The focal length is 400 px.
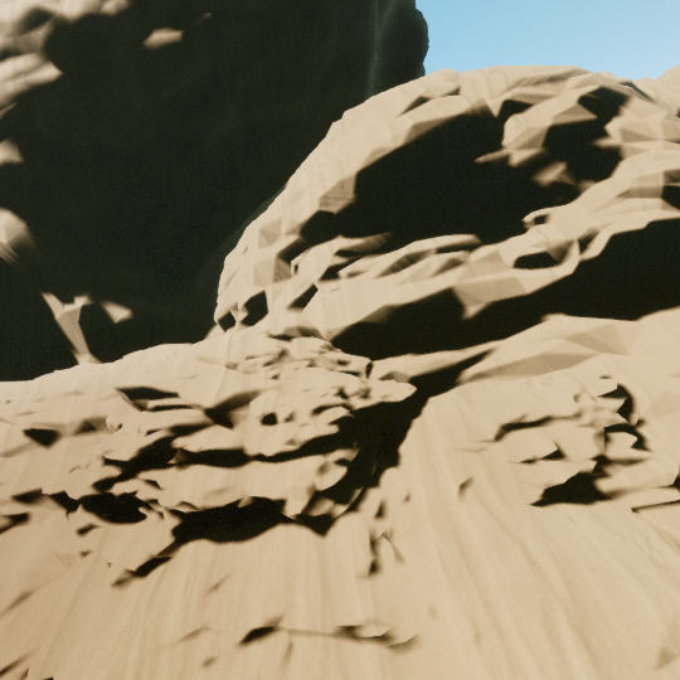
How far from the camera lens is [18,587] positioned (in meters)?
9.34

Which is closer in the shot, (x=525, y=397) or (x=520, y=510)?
(x=520, y=510)

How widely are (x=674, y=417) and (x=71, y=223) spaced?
2951 cm

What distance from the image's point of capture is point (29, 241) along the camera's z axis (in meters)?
20.8

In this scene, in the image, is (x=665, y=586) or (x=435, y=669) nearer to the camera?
(x=435, y=669)

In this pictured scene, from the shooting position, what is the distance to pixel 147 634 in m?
7.37

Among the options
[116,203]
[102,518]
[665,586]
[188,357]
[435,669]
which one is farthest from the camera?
[116,203]

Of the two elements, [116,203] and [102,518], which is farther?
[116,203]

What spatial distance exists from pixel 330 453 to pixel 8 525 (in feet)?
30.6

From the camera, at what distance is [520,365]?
1242 cm

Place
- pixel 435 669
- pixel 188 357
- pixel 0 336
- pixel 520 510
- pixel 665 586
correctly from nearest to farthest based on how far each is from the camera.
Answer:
1. pixel 435 669
2. pixel 665 586
3. pixel 520 510
4. pixel 188 357
5. pixel 0 336

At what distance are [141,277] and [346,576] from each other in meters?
21.3

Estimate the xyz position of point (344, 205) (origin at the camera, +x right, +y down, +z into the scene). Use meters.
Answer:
(0.15, -4.80, 14.48)

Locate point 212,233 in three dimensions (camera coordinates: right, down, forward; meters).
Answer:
(-8.54, -7.08, 26.75)

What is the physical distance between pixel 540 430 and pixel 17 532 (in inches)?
564

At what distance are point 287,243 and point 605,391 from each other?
37.8 ft

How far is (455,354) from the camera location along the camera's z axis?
12710 millimetres

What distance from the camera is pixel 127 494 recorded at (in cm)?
997

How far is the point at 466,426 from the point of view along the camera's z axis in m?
10.7

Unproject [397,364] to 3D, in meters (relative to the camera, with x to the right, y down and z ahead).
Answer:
(1.78, 0.77, 12.64)

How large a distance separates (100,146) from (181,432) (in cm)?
2266

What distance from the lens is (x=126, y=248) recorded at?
24.5 meters

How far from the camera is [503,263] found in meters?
13.9
